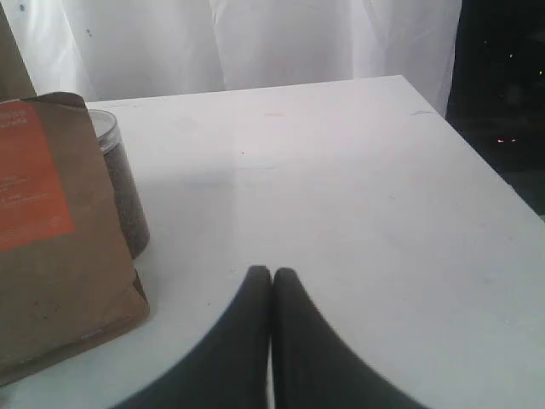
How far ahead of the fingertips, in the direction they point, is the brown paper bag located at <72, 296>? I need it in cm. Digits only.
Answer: 13.0
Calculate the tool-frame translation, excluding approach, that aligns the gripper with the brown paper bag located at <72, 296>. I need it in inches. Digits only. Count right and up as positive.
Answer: [-4.9, -3.5]
